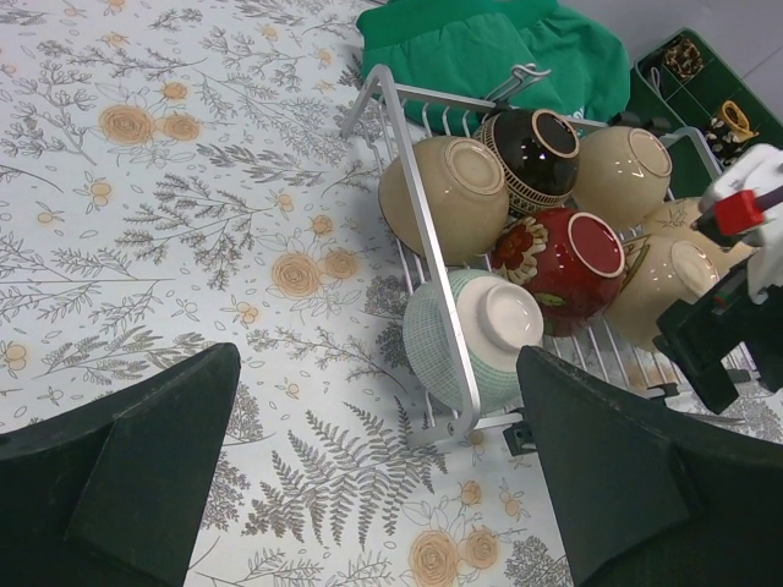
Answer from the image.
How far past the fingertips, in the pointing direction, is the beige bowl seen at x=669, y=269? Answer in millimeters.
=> approx. 202 millimetres
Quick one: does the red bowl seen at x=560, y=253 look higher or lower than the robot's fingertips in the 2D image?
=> higher
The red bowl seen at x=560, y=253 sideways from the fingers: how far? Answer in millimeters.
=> 138 millimetres to the right
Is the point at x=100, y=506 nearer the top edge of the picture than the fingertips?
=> no
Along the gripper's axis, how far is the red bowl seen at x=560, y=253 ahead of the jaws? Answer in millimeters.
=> approx. 182 millimetres
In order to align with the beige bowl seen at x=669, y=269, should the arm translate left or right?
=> right
